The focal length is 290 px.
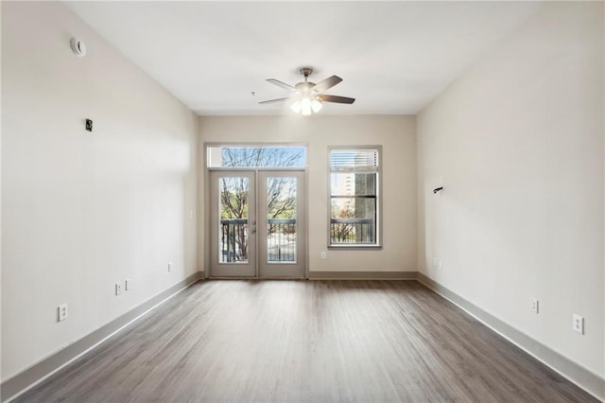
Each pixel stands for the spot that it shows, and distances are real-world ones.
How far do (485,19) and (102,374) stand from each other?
4291 millimetres

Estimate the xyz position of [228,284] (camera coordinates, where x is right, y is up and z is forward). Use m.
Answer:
(-1.23, -1.37, 4.80)

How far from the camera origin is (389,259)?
516 centimetres

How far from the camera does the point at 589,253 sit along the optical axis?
201 cm

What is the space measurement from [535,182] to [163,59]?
12.8 ft

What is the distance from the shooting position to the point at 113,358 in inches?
96.7

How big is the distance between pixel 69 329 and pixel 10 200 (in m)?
1.17

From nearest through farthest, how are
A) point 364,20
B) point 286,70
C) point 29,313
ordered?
point 29,313, point 364,20, point 286,70

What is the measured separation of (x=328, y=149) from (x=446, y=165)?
196cm

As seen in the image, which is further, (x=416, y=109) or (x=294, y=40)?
(x=416, y=109)

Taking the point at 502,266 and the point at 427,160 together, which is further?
the point at 427,160

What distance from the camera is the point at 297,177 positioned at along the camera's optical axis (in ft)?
17.3

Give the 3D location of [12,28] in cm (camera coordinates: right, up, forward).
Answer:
(-195, 116, 195)

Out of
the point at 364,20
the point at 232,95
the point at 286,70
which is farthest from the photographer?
the point at 232,95

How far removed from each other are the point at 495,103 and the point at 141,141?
3.95 m

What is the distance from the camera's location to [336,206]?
5.26m

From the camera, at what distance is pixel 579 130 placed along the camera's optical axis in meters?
2.09

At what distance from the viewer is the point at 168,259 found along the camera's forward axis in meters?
4.12

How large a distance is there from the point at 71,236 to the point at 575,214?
3.93 metres

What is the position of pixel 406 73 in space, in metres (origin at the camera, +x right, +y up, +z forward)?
(1.28, 1.59, 3.59)

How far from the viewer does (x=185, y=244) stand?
185 inches

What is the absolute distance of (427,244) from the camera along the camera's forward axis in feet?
15.6
